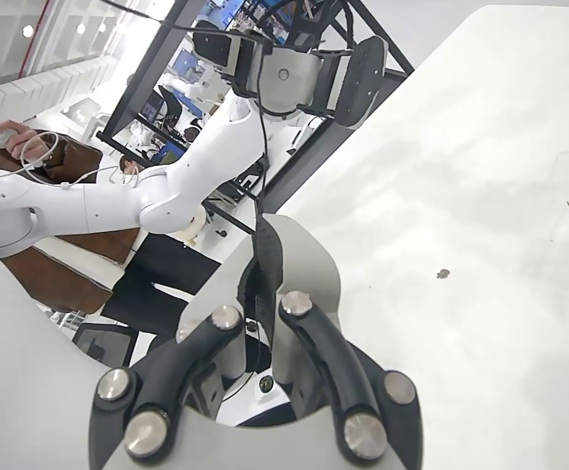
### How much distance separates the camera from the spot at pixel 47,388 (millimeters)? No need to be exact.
Approximately 357 mm.

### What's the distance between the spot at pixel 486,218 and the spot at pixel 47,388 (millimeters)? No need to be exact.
Approximately 561 mm.

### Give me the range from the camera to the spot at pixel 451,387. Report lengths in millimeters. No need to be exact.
Approximately 287 mm.

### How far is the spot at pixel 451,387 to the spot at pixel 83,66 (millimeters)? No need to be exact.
Approximately 5561 mm.

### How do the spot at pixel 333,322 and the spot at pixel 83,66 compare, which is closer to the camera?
The spot at pixel 333,322.

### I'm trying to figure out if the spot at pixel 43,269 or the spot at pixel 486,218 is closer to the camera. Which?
The spot at pixel 486,218.

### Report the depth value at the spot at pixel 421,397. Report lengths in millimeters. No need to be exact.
Approximately 301 mm.

